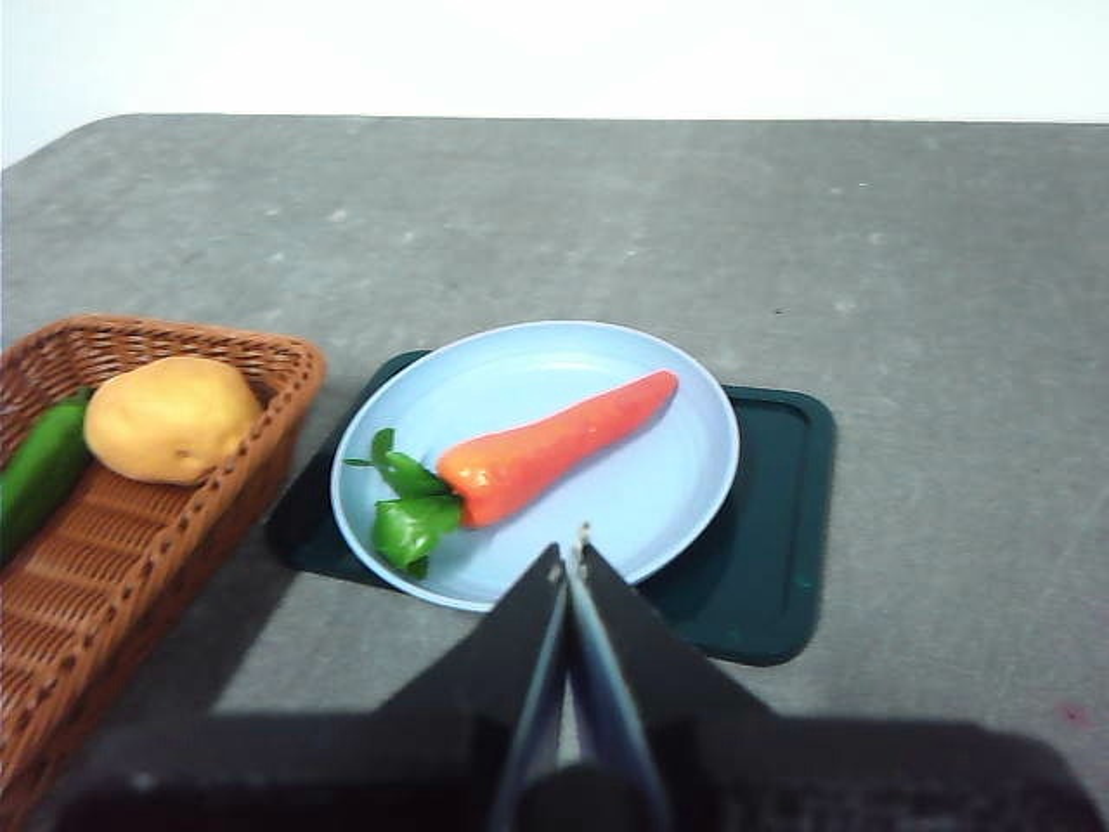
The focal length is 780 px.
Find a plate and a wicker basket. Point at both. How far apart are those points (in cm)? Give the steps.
Plate: pixel (652, 489), depth ≈ 38.0 cm
Wicker basket: pixel (82, 588), depth ≈ 37.2 cm
Offset in the image plane ≈ 27.5 cm
Depth offset = 38.0 − 37.2 = 0.8 cm
Straight-line distance = √(offset in the image plane² + depth offset²) = √(27.5² + 0.8²) = 27.5 cm
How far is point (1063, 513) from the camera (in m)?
0.354
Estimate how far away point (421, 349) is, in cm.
50.2
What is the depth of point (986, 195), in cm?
56.0
